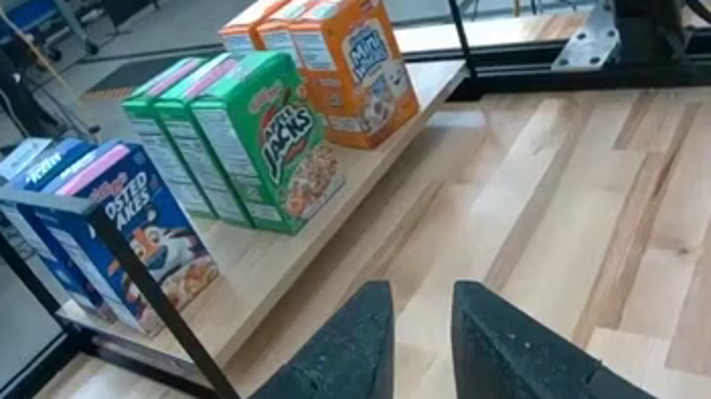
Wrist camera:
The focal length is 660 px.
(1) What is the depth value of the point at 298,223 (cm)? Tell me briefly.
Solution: In this image, the depth of the point at 298,223 is roughly 51.4cm.
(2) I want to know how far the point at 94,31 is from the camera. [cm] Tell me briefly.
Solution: The camera sees the point at 94,31 at a depth of 515.4cm.
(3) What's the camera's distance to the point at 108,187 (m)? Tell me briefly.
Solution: The point at 108,187 has a depth from the camera of 0.430m.
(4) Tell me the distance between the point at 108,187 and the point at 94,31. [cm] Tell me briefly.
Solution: As the crow flies, the point at 108,187 to the point at 94,31 is 525.7cm.
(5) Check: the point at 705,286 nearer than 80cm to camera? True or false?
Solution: True.
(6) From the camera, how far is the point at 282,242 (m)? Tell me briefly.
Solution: Along the camera's viewing axis, the point at 282,242 is 0.510m out.
